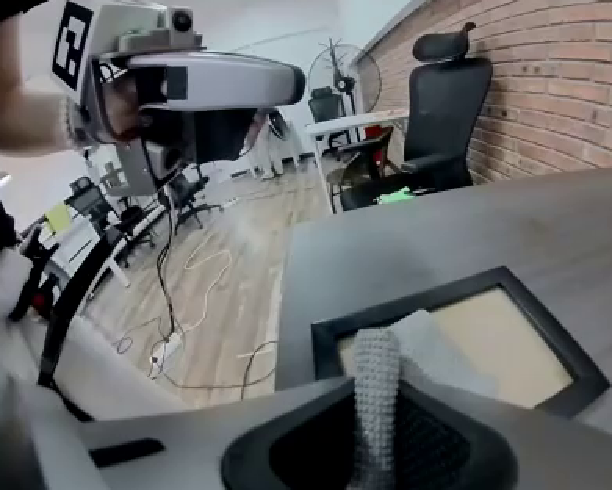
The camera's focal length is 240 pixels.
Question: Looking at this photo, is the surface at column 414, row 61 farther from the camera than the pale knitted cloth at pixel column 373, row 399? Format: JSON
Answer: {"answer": true}

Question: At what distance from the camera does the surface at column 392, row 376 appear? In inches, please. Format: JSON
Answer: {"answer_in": 3.1}

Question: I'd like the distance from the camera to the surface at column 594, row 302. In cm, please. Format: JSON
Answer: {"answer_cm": 8.8}

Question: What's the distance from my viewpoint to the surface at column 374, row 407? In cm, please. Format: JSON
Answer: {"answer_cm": 7.5}

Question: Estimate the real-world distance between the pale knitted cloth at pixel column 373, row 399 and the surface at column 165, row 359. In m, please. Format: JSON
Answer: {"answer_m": 1.618}

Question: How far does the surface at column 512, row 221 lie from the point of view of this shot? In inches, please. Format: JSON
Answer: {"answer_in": 7.6}

